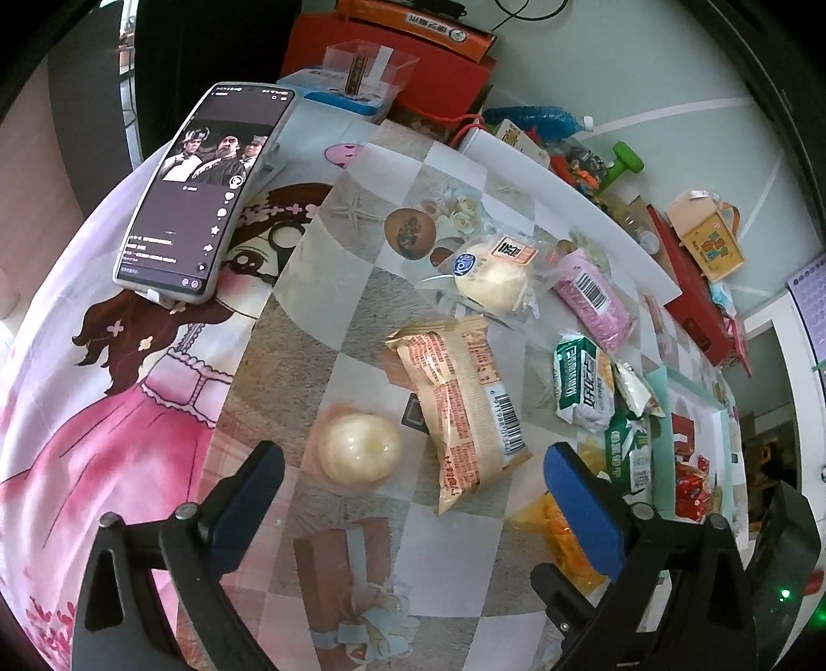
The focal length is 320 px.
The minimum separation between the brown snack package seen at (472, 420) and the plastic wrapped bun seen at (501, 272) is 0.015 m.
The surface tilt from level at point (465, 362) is 9 degrees.
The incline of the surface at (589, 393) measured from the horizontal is 4 degrees.
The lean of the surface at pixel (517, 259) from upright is 63 degrees.
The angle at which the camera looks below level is 57 degrees.
